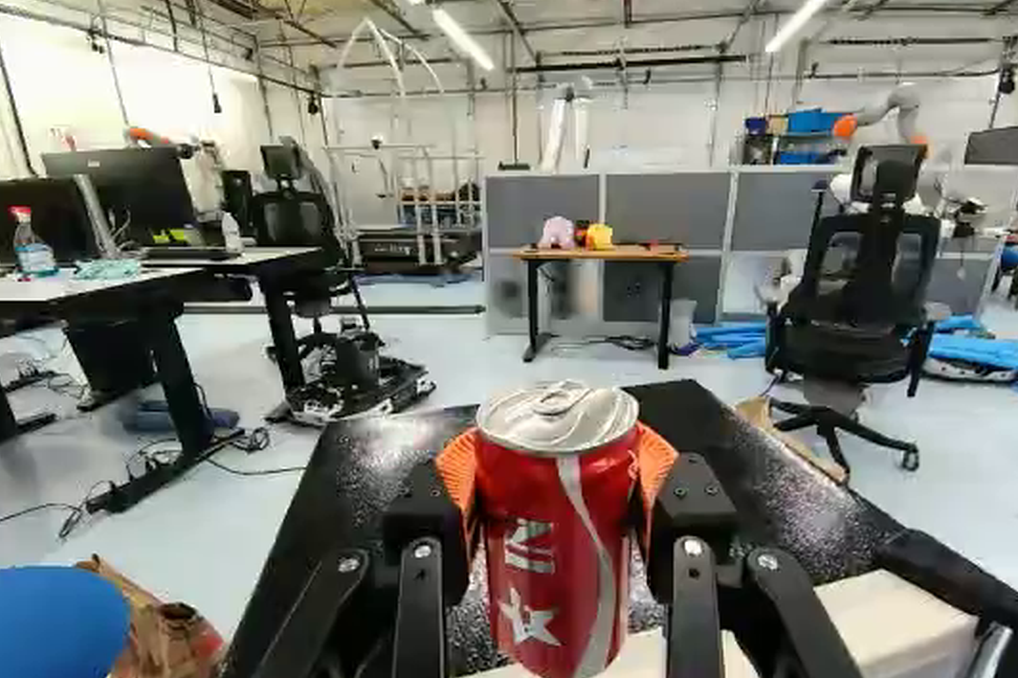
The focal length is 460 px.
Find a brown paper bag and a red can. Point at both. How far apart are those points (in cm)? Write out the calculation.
Brown paper bag: at (163, 673), depth ≈ 88.1 cm
Red can: at (538, 554), depth ≈ 15.3 cm
Difference across the image ≈ 94.1 cm
Depth difference = 88.1 - 15.3 = 72.8 cm
Total distance = √(difference across the image² + depth difference²) = √(94.1² + 72.8²) = 119.0 cm
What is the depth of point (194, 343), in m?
3.50
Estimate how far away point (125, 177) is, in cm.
176.4
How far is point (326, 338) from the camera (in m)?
2.94
